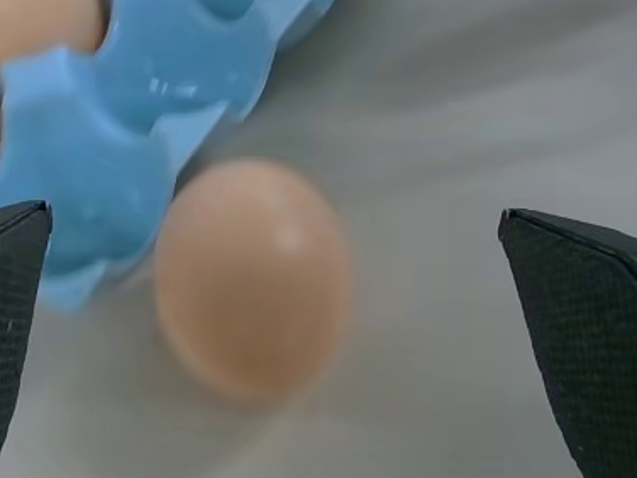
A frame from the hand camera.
Taking 120 millimetres as the threshold, is the spot at (x=102, y=229) beyond it from the camera? Answer yes or no. yes
Taking 200 millimetres as the threshold, is the spot at (x=610, y=258) beyond it from the camera? Answer yes or no. no
Taking 200 millimetres as the threshold, is the spot at (x=278, y=312) beyond it from the camera? Answer yes or no. no
